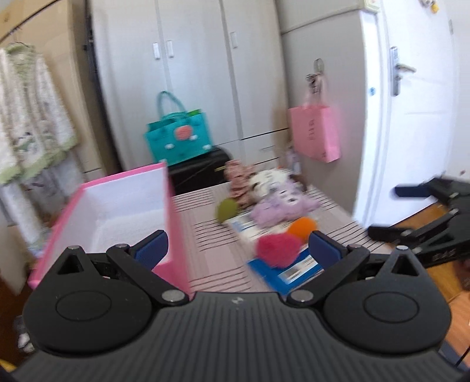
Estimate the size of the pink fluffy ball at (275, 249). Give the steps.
Real size ≈ 6.2 cm
Opposite edges: (255, 248), (299, 252)
Size in the image = √((299 − 255)² + (252 − 248)²) = 44 px
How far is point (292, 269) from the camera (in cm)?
28.1
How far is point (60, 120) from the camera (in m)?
0.827
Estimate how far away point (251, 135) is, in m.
1.321
